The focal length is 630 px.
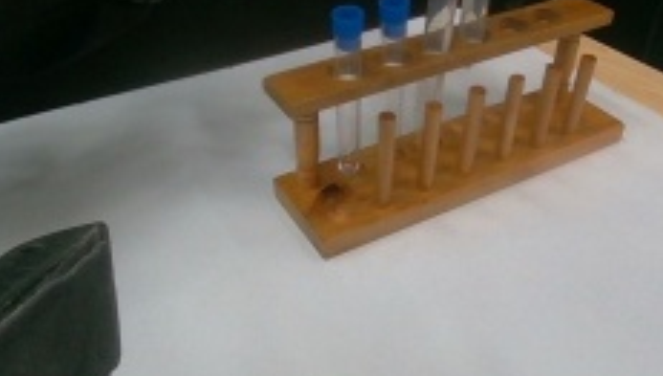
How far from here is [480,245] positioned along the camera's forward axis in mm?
358

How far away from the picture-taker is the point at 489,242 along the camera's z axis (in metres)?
0.359

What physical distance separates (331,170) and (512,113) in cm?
11.6

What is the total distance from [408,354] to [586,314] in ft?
0.316

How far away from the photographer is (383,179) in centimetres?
35.5

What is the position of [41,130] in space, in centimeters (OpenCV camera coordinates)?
(-21.5, -4.2, 47.3)

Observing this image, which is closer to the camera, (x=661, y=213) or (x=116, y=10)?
(x=116, y=10)

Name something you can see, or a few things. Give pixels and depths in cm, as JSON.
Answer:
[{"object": "wooden rack", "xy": [437, 173], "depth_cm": 38.7}]

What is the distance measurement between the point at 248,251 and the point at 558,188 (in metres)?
0.201

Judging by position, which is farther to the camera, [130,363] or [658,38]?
[658,38]

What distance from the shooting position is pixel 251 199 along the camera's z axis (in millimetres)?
399

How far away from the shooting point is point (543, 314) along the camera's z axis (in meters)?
0.315

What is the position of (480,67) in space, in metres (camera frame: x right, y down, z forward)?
(0.127, -0.102, 0.528)

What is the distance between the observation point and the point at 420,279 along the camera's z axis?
13.29 inches

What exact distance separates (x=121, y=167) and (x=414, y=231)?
0.670 ft

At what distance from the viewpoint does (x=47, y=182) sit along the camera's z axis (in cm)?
42.1

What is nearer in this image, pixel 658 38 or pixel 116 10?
pixel 116 10

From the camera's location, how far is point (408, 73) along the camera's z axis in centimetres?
35.1
